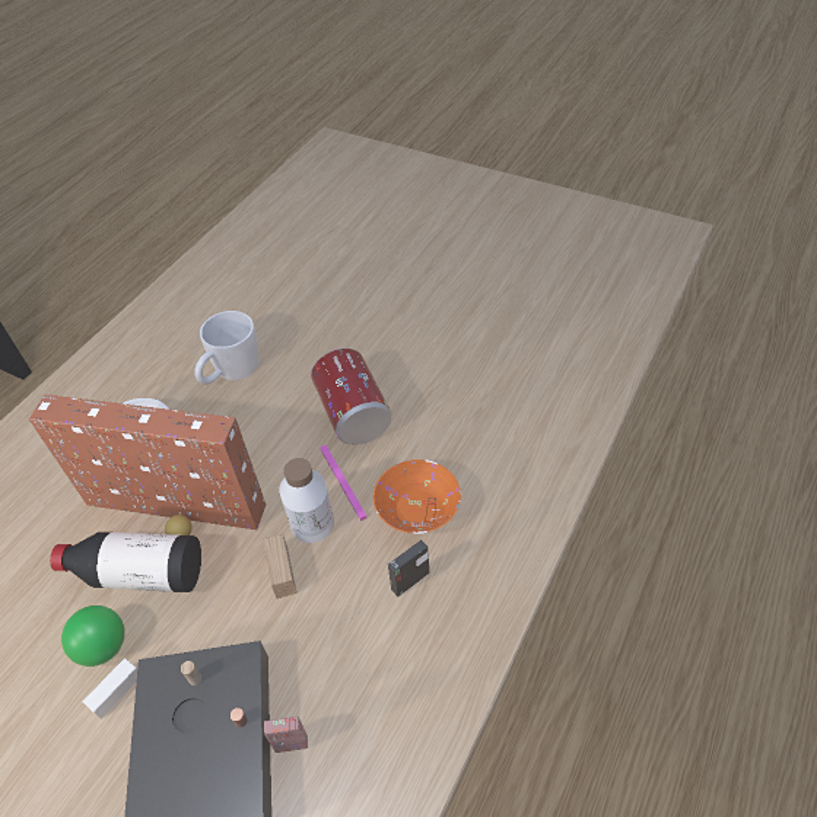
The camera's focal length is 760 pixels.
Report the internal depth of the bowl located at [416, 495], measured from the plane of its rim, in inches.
1 inch.
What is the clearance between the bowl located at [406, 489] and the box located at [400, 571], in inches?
1 inch.
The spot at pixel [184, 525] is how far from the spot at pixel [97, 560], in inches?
4 inches.
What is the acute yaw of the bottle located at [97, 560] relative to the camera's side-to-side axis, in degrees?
5°.
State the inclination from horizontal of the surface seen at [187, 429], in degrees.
0°.
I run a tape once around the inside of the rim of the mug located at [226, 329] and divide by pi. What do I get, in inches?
3 inches.
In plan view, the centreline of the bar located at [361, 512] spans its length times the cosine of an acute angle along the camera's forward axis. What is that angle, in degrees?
24°.
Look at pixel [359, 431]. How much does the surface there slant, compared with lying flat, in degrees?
90°.
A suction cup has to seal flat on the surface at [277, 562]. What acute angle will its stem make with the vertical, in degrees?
0°.
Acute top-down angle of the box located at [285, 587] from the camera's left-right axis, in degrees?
74°.
